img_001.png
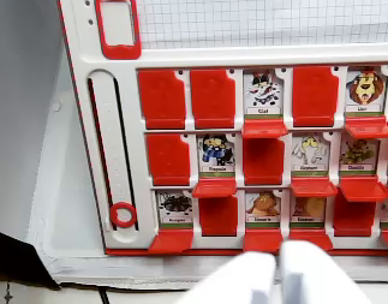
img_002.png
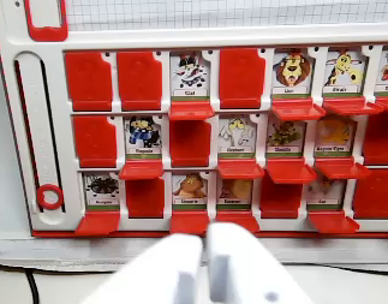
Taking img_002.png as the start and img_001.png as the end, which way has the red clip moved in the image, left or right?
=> Right
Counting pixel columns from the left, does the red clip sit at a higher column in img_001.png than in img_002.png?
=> Yes
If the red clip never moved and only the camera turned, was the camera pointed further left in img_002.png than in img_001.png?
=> No
